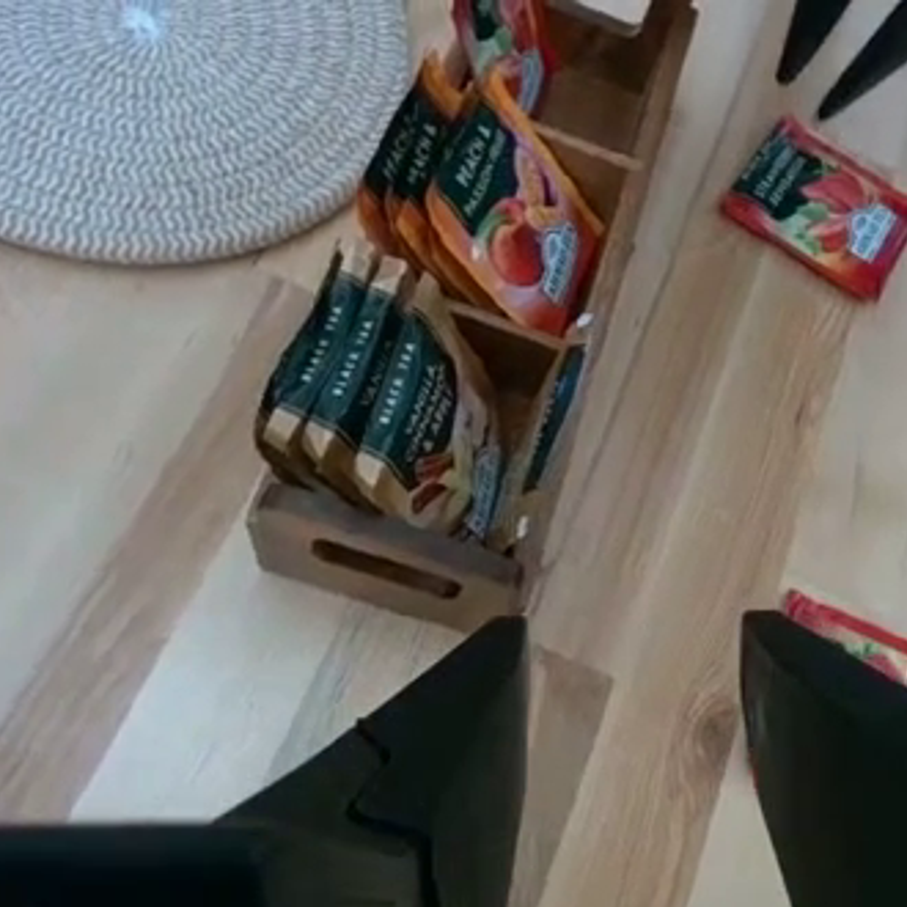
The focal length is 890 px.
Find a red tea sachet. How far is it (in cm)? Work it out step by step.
Location: (814, 204)
Opposite edges: (750, 161), (899, 255)
Span in pixels = √((899 − 750)² + (255 − 161)²) = 176 px
Real span ≈ 7.4 cm
Distance = focal length × real span ÷ span in pixels = 890 × 7.4 ÷ 176 = 37.4 cm
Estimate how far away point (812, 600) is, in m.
0.313
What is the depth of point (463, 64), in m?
0.286
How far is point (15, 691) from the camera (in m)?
0.249
